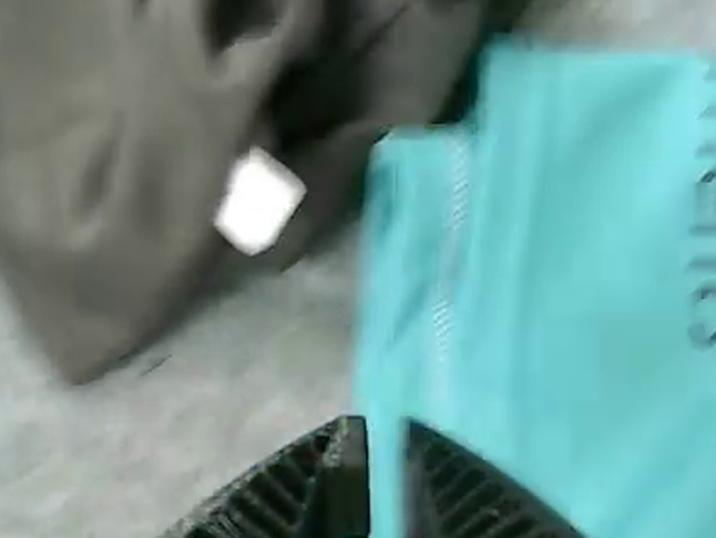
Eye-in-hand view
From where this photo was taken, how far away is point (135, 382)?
0.214 metres
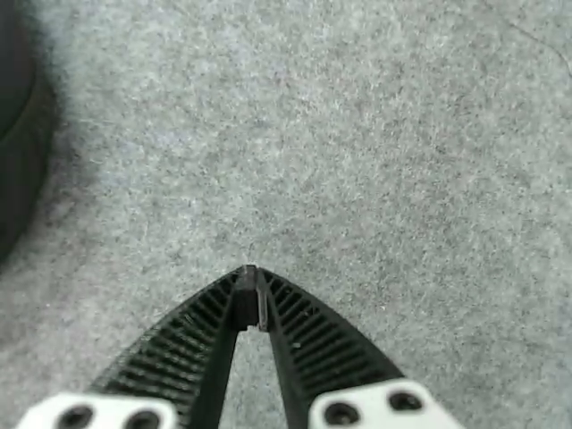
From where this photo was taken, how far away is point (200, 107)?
0.148 metres
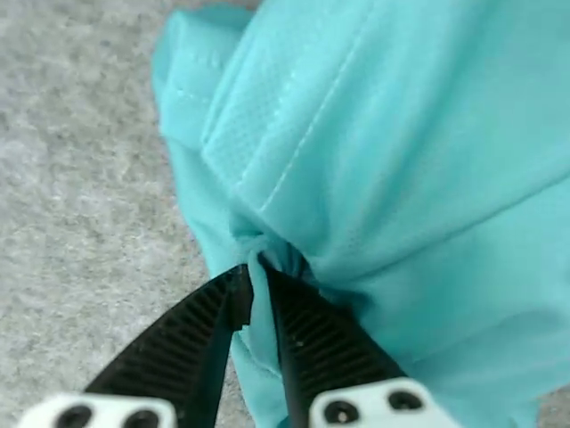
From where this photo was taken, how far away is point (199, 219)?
0.119 metres
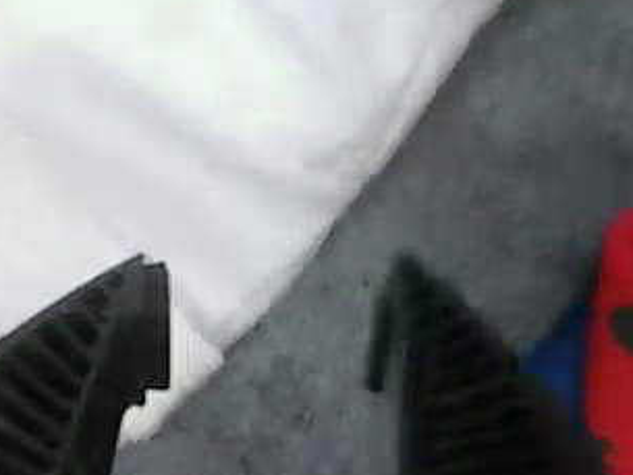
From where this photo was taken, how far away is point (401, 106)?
0.183 metres
